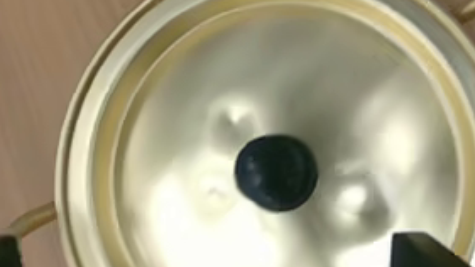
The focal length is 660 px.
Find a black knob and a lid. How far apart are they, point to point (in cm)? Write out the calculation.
Black knob: at (274, 164), depth ~ 21.9 cm
Lid: at (289, 110), depth ~ 25.4 cm
Difference in the image plane ~ 1.8 cm
Depth difference = 25.4 - 21.9 = 3.5 cm
Straight-line distance = sqrt(difference in the image plane**2 + depth difference**2) = sqrt(1.8**2 + 3.5**2) = 3.9 cm
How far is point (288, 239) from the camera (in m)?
0.24
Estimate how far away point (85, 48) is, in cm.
34.8
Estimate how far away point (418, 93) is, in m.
0.25
